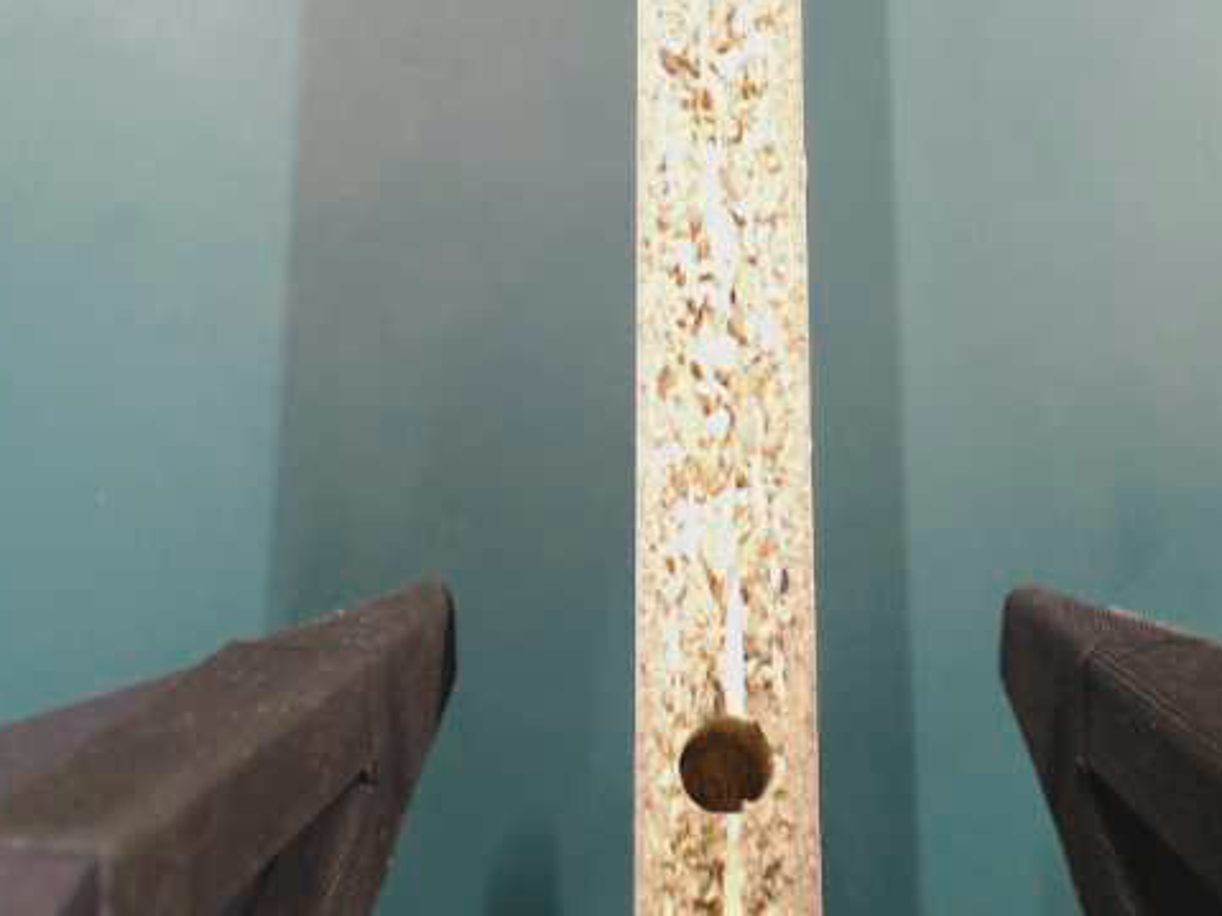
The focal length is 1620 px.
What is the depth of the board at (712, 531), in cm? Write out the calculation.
Physical size ≈ 1.5 cm
Endpoints: (636, 531), (815, 531)
Size in the image = 815 - 636 = 179 px
Distance from the camera = focal length × physical size / size in the image = 1620 × 1.5 / 179 = 13.6 cm
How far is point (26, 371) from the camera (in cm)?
19.0
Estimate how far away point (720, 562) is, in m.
0.134
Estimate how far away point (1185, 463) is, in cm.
19.5
